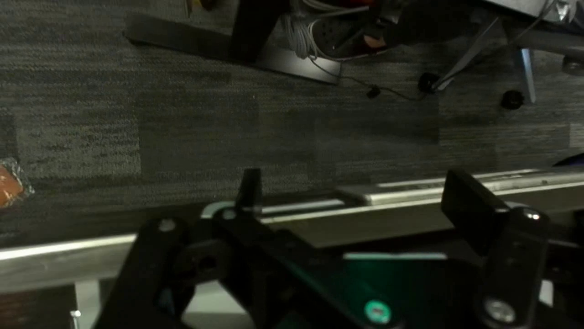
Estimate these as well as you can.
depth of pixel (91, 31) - 90.1 cm.
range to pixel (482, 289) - 7.3 cm.
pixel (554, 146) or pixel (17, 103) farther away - Pixel (554, 146).
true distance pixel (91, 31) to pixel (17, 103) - 26.4 cm.
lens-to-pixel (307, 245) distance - 9.1 cm.
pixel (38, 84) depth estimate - 87.1 cm.
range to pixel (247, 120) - 101.7 cm.
